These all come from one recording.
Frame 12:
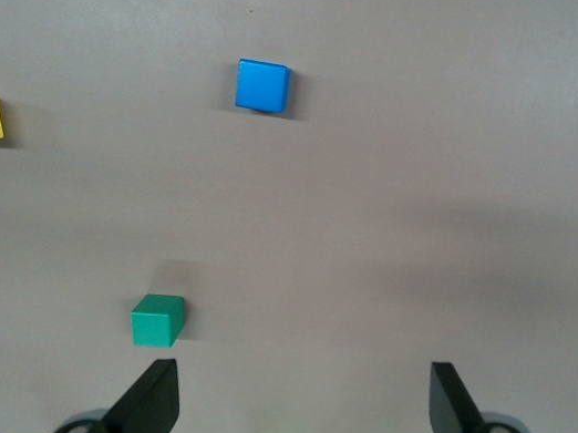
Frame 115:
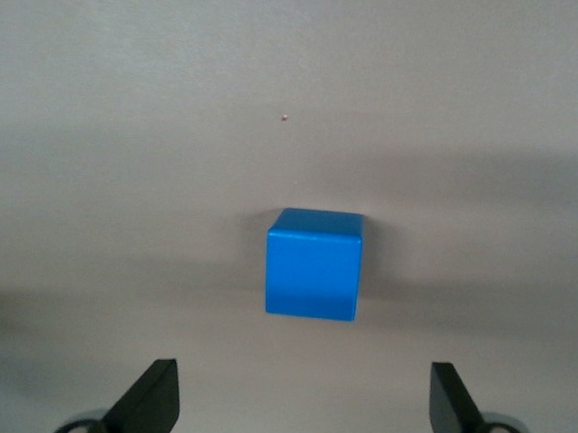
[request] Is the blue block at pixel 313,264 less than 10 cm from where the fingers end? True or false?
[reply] true
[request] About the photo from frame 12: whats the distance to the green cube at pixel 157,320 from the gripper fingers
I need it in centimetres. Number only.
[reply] 43.7
